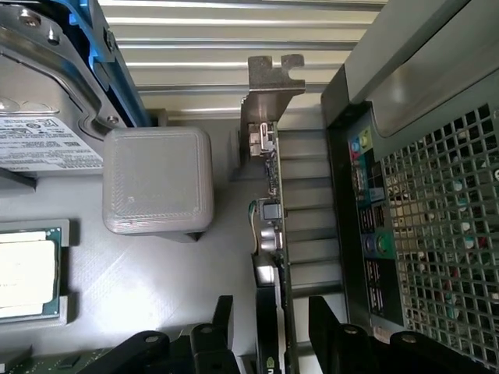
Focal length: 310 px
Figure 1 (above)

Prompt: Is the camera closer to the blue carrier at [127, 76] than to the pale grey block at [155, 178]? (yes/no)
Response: no

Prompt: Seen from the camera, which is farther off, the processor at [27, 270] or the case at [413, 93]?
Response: processor

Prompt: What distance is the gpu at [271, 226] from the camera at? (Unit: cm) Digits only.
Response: 14.3

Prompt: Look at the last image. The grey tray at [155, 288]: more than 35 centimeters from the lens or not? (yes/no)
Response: no

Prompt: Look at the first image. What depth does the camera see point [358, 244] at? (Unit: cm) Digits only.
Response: 21.4

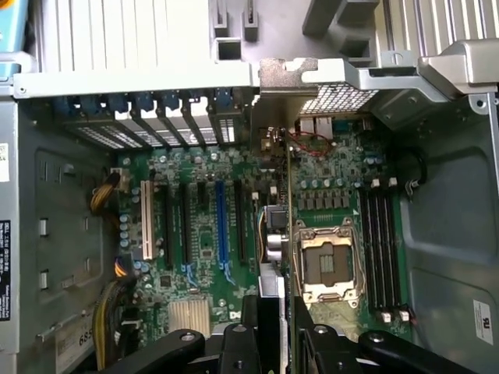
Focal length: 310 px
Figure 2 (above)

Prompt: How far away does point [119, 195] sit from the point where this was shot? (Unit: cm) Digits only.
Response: 34.9

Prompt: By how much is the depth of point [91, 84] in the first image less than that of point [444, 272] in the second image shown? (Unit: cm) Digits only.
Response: 18.0

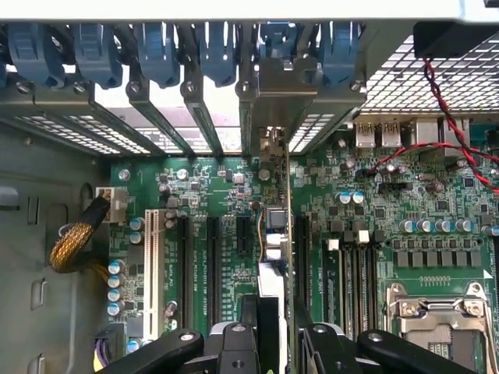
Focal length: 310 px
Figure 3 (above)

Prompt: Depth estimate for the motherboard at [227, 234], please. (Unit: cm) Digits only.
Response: 21.9

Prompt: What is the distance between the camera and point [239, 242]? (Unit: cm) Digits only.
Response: 21.5

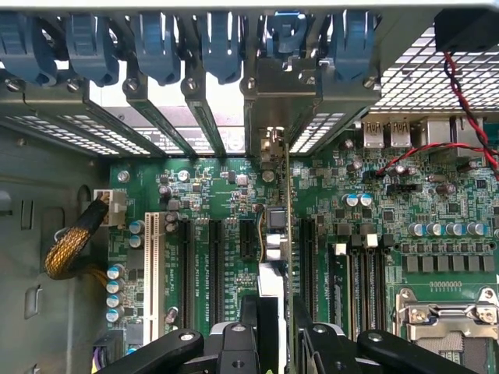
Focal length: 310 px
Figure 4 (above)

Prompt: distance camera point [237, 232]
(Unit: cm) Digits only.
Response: 21.2

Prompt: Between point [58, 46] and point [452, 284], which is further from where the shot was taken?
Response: point [452, 284]

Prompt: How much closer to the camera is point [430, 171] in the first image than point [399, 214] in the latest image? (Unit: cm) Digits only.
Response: 6.8

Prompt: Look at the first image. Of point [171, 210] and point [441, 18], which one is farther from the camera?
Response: point [441, 18]

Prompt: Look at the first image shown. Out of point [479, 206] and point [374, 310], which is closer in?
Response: point [479, 206]

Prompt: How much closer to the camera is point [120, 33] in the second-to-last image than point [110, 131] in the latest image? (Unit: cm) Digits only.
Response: 4.4

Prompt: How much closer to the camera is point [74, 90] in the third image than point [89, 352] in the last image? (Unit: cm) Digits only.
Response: 8.2

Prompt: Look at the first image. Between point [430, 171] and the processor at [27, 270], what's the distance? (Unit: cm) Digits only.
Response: 23.0

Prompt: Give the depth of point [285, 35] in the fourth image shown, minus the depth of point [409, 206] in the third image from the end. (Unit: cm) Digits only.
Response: -24.8

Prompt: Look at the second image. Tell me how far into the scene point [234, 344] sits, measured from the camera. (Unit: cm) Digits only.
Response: 9.4

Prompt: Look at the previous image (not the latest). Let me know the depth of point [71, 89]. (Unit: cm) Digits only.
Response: 11.2

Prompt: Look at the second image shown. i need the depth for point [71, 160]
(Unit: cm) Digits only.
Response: 26.9

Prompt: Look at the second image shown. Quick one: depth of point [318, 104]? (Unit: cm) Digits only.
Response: 29.8

